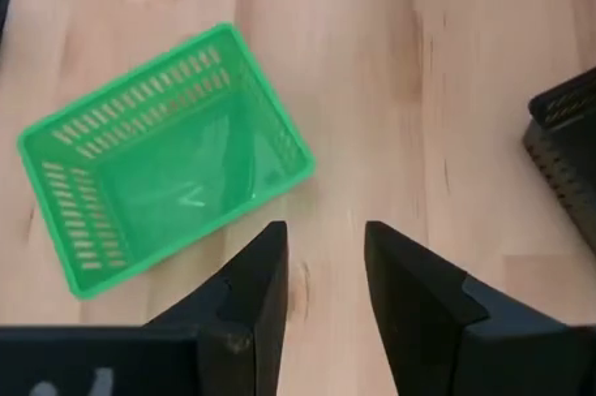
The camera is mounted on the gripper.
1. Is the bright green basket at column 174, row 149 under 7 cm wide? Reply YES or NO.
NO.
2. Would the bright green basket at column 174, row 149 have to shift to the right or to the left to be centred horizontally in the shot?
Right.
